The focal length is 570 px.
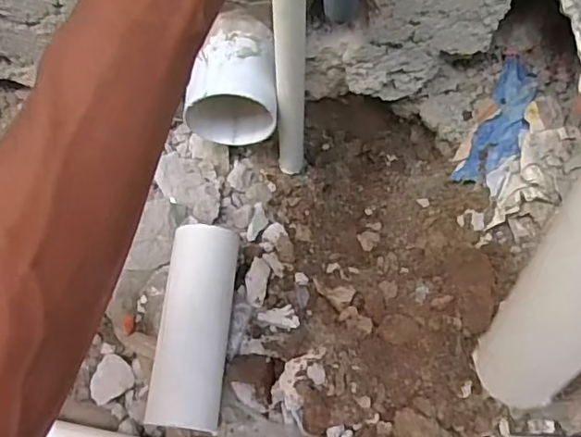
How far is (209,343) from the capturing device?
475 millimetres

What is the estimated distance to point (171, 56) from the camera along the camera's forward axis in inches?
8.44

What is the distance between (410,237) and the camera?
0.61 meters

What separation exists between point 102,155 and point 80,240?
3.1 cm

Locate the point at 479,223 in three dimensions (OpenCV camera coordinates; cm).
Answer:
(19.3, 0.5, 58.2)

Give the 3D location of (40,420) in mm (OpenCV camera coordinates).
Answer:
(-89, 72, 203)

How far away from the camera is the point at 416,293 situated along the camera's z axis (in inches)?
21.40

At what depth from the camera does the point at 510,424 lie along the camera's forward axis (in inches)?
19.39

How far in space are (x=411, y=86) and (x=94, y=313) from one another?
479 millimetres

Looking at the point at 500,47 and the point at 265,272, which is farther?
the point at 500,47

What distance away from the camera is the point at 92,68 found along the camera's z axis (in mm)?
197

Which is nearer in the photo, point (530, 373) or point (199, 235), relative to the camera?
point (530, 373)

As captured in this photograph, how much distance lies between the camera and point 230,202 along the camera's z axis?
60.3 centimetres

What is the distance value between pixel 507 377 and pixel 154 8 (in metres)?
0.33

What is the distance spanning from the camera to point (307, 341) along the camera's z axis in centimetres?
49.9

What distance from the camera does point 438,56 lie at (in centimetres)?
58.1

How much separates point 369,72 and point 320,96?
8.2cm

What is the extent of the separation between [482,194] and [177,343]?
342mm

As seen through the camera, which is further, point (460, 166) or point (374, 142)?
point (374, 142)

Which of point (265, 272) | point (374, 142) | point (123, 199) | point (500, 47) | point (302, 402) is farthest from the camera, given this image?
point (374, 142)

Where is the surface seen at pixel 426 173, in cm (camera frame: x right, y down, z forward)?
(15.9, -5.2, 66.4)

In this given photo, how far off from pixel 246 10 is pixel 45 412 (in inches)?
16.68

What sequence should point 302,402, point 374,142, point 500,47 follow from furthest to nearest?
point 374,142 > point 500,47 > point 302,402
